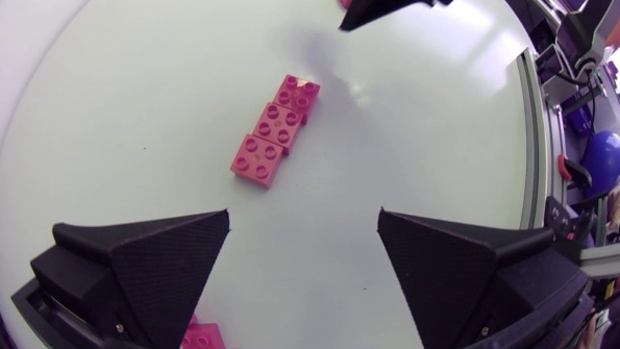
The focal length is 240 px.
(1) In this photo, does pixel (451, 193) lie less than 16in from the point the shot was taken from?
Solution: yes
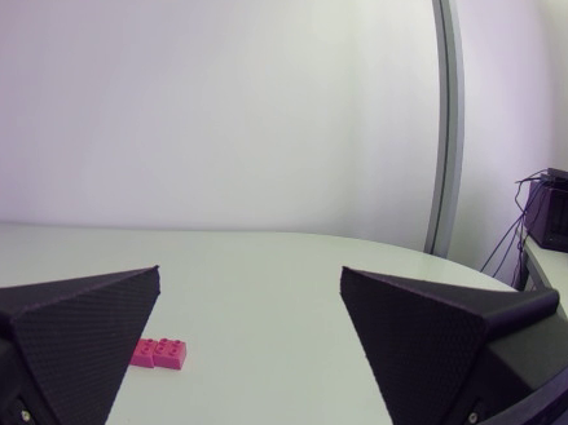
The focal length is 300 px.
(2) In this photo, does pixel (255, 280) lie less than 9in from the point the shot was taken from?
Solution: no
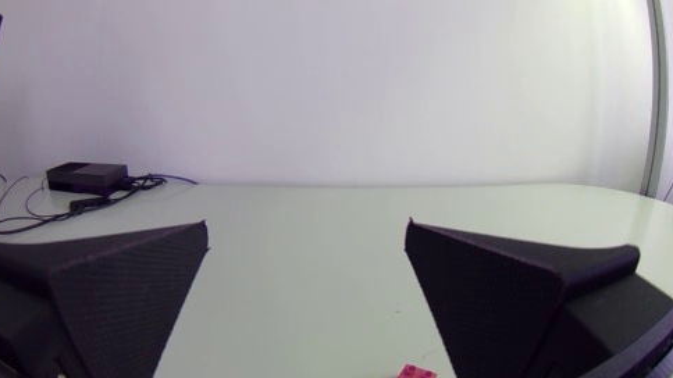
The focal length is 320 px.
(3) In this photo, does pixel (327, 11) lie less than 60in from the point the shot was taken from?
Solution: yes
